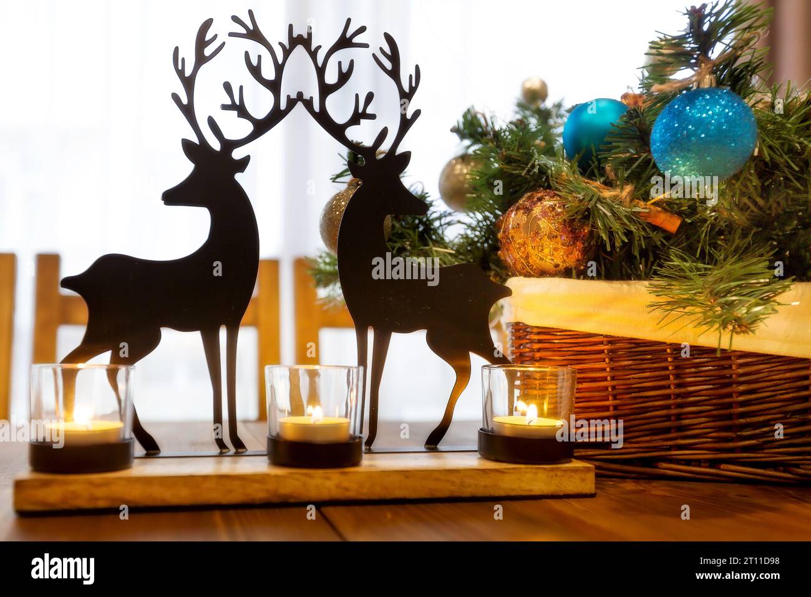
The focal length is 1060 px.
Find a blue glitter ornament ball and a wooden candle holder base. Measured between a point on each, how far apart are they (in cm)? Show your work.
Blue glitter ornament ball: pixel (704, 134), depth ≈ 56.2 cm
Wooden candle holder base: pixel (297, 484), depth ≈ 53.2 cm
Difference in the image plane ≈ 27.9 cm
Depth difference = 56.2 - 53.2 = 3.0 cm
Total distance = sqrt(difference in the image plane^2 + depth difference^2) = sqrt(27.9^2 + 3.0^2) = 28.1 cm
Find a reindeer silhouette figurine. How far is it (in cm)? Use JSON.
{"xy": [198, 273], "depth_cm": 58.4}
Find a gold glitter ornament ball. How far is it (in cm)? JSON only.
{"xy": [541, 237], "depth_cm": 63.6}
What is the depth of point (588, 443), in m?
0.63
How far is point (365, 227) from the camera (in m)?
0.61
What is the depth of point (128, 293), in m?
0.57
